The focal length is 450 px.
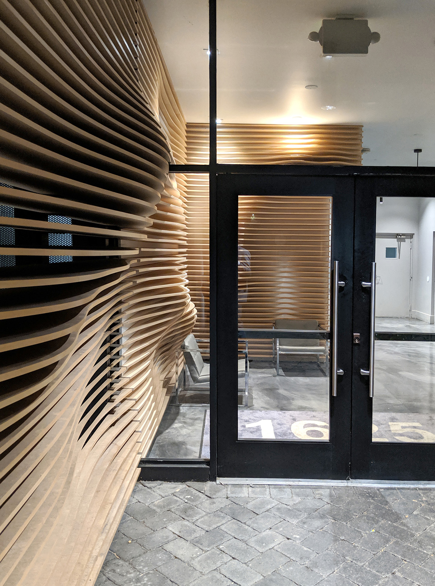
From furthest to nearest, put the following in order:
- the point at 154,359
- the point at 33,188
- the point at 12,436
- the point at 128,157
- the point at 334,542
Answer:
the point at 154,359 → the point at 334,542 → the point at 128,157 → the point at 33,188 → the point at 12,436

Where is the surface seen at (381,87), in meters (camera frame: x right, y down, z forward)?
(1.30, -1.62, 3.60)

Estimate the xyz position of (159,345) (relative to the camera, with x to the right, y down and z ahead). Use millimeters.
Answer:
(-460, 413, 3588)

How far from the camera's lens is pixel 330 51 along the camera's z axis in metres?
3.51

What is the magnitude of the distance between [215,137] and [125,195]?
1680 mm

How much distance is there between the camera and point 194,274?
3682mm

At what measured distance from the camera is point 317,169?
3.58 metres

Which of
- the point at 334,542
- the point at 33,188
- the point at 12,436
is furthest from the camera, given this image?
the point at 334,542

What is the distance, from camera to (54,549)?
5.34 ft

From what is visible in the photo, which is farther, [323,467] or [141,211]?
[323,467]

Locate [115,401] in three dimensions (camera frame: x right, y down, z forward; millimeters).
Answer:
(-623, 661, 2758)

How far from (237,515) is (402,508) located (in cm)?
121

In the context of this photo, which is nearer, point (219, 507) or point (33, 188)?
point (33, 188)

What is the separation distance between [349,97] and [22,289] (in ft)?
10.1

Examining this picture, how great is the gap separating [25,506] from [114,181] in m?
1.32

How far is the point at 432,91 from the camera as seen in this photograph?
11.8ft

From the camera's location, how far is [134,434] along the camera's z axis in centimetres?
312

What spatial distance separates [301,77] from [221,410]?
277 centimetres

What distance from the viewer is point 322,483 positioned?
3682mm

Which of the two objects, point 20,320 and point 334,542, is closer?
point 20,320

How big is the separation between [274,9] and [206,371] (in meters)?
2.85

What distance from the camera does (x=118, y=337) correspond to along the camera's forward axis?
2.71 meters

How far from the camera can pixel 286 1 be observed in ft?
11.0
